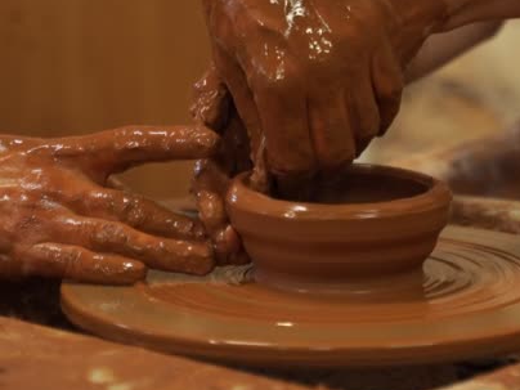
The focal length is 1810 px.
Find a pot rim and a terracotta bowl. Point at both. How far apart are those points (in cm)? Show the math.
Pot rim: at (344, 210), depth ≈ 98.7 cm
Terracotta bowl: at (344, 224), depth ≈ 98.6 cm
Gap across the image ≈ 0.8 cm
Depth gap = 98.7 - 98.6 = 0.1 cm
Distance = √(gap across the image² + depth gap²) = √(0.8² + 0.1²) = 0.8 cm
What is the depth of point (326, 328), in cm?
94.1
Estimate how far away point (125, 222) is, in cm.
106.3
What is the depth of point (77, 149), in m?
1.091
